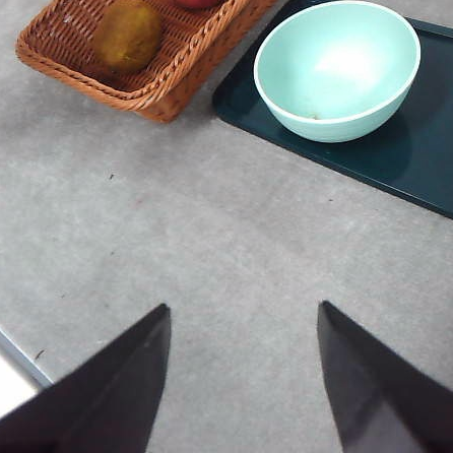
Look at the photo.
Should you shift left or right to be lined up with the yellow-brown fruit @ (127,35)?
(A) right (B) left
(B)
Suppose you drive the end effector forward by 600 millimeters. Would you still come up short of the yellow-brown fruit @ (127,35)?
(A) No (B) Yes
(A)
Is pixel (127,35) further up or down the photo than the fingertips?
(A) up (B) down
(A)
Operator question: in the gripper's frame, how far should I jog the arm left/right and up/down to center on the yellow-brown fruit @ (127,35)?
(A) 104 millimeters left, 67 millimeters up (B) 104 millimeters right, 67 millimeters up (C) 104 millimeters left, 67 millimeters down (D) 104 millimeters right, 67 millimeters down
(A)
